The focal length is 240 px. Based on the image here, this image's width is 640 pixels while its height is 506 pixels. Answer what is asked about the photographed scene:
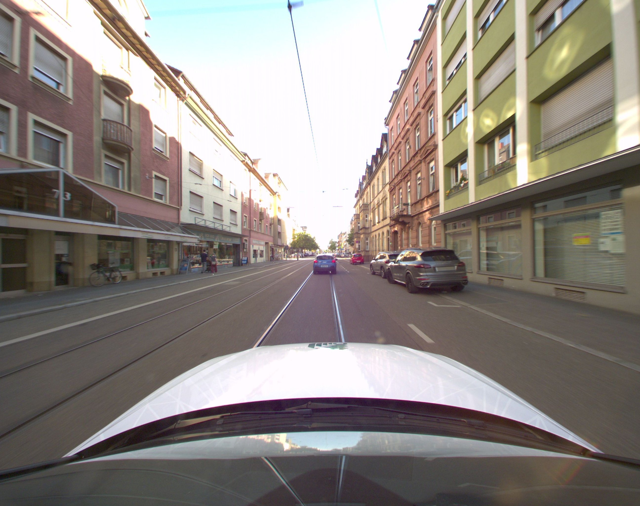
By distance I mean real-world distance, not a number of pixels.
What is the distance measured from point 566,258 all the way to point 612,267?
1.27 meters

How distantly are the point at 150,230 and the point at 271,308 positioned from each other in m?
10.5

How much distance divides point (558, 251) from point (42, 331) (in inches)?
541

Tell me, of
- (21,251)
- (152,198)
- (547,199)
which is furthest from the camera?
(152,198)

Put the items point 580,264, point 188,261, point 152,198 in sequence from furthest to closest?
point 188,261
point 152,198
point 580,264

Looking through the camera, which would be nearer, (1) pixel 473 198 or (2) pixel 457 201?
(1) pixel 473 198

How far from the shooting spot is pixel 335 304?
7.30 metres

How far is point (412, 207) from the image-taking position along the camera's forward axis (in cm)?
1946

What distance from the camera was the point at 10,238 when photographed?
8770 millimetres

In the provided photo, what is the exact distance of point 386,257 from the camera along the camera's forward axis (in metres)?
14.3

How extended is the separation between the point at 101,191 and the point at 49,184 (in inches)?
89.8

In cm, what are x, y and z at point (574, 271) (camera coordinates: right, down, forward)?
(746, 60, 716)

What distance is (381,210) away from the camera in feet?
100

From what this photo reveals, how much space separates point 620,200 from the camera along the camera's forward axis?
5.62 metres

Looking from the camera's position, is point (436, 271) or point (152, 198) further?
point (152, 198)

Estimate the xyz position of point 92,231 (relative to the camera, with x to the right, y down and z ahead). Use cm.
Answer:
(-946, -80, 976)

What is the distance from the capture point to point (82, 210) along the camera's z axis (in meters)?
10.9

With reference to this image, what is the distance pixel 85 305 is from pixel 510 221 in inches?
597

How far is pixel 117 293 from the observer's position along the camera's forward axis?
947 centimetres

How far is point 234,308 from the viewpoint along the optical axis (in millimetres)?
6703

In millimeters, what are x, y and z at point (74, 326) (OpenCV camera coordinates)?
(-5478, 1616, 5254)

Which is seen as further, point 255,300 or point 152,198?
point 152,198

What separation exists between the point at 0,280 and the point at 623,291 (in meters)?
18.7
